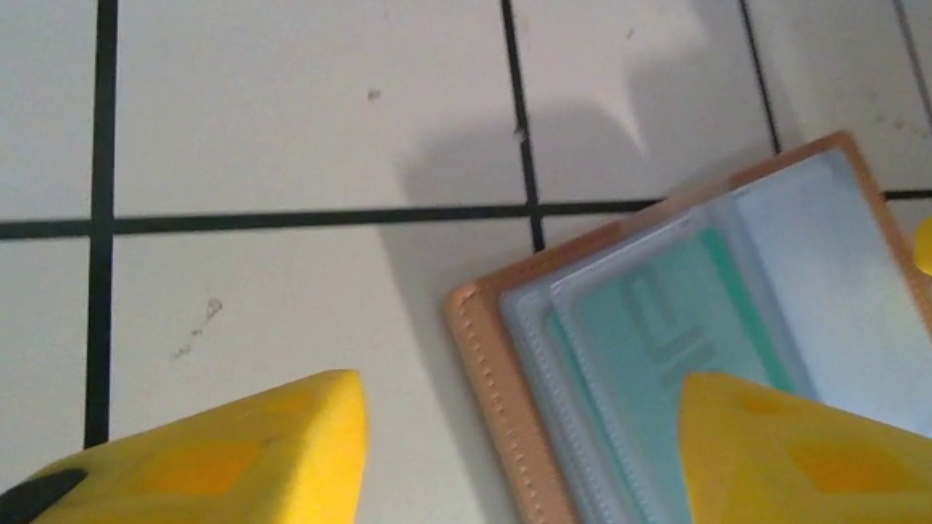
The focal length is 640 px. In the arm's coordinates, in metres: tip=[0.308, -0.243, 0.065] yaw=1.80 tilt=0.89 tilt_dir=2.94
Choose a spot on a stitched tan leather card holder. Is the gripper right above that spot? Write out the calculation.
Stitched tan leather card holder: at (482, 378)
Where the gripper would land: (397, 396)
Offset right in the picture ≈ 0.020 m
Offset up in the picture ≈ 0.005 m
Picture right, in the arm's axes = (cos(yaw), sin(yaw)) = (cos(1.80), sin(1.80)) = (-0.227, 0.974)
Picture up, in the arm's axes = (-sin(yaw), cos(yaw)) = (-0.974, -0.227)
Move = offset right · picture right + offset up · picture up = 0.020 · (-0.227, 0.974) + 0.005 · (-0.974, -0.227) = (-0.009, 0.018) m
Goal = tip + move = (0.308, -0.243) + (-0.009, 0.018) = (0.299, -0.225) m
Distance to move = √((-0.009)² + 0.018²) = 0.02012 m
Lined up (within 0.02 m)? 0.02012 ≥ 0.02, so no
